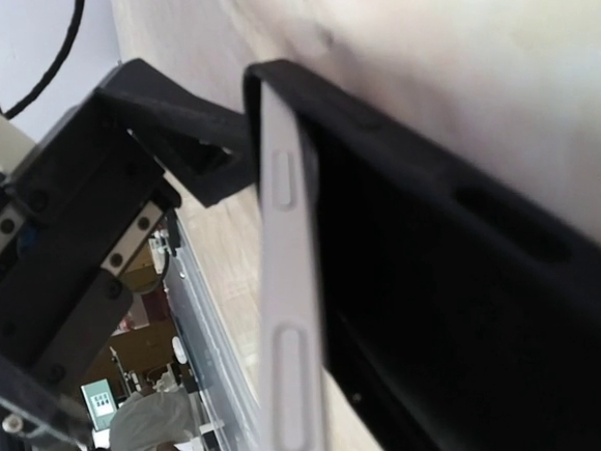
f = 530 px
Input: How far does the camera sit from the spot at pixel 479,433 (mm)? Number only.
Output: 95
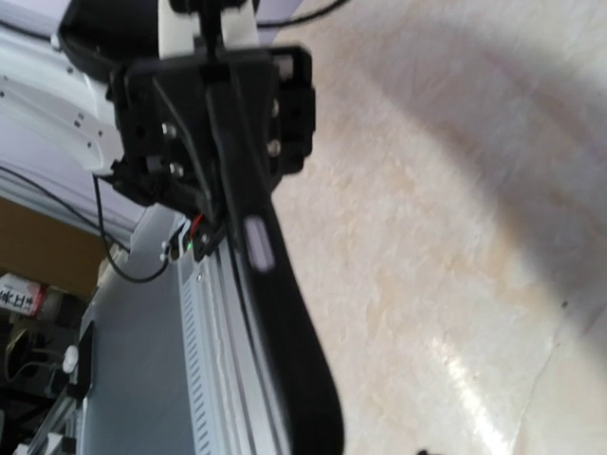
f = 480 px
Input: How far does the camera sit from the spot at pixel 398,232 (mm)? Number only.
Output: 339
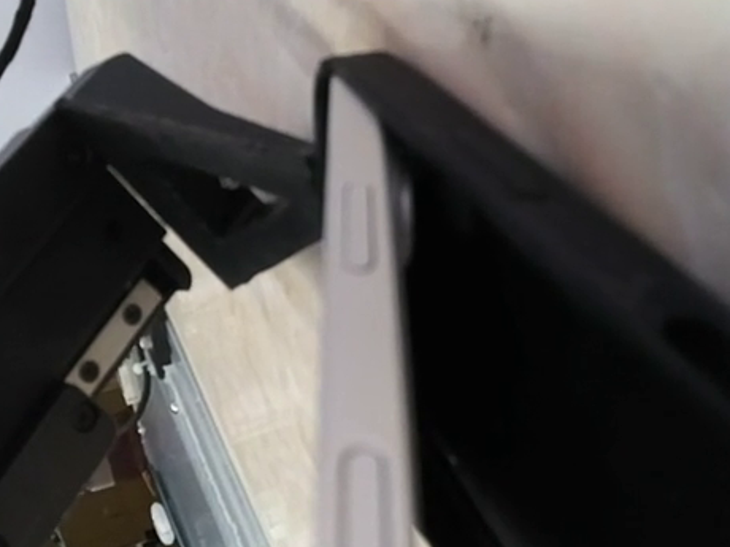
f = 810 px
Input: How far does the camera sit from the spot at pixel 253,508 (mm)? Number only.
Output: 394
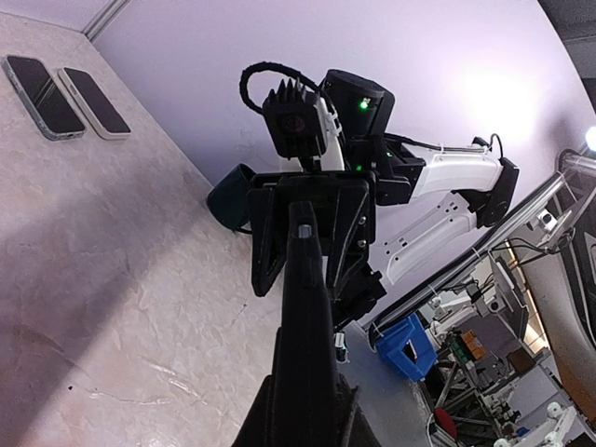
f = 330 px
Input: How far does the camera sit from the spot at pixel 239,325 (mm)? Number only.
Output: 393
